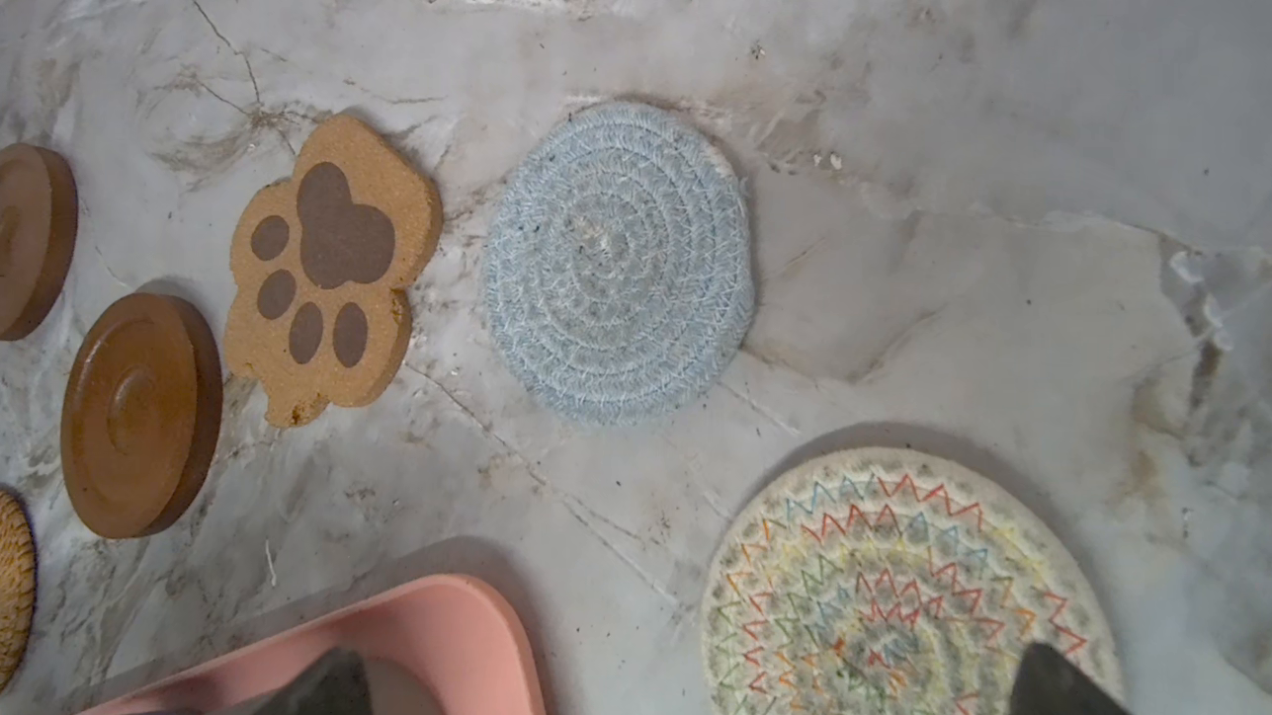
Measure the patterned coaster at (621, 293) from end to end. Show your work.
True span: about 10.4 cm
Opposite edges: (619, 103), (619, 423)
Apparent span = 423 - 103 = 320 px
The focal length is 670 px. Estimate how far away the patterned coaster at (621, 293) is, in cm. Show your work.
Distance from the camera = focal length * true span / apparent span = 670 * 10.4 / 320 = 21.8 cm
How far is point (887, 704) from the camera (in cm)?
17.8
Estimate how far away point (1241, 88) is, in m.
0.167
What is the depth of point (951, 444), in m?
0.185
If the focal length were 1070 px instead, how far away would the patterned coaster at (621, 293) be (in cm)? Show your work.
Distance from the camera = focal length * true span / apparent span = 1070 * 10.4 / 320 = 34.8 cm
